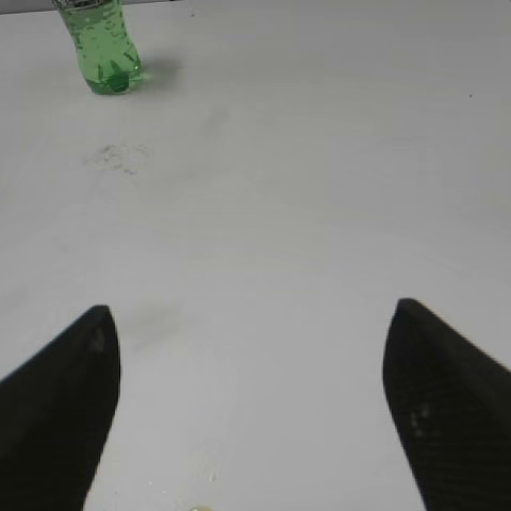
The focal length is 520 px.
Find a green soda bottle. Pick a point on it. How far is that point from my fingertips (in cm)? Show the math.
Where the fingertips would meet: pixel (254, 345), depth: about 12.1 cm
Green soda bottle: pixel (109, 59), depth: about 51.0 cm
Forward = object depth - fingertip depth = 51.0 - 12.1 = 38.9 cm
Right of the fingertips: about -14.4 cm
Down from the fingertips: about -19.7 cm
Straight-line distance = sqrt(forward^2 + right^2 + down^2) = sqrt(38.9^2 + (-14.4)^2 + (-19.7)^2) = 45.9 cm
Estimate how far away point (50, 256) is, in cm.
42.2
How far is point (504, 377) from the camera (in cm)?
8.8
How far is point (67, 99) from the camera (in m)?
0.535
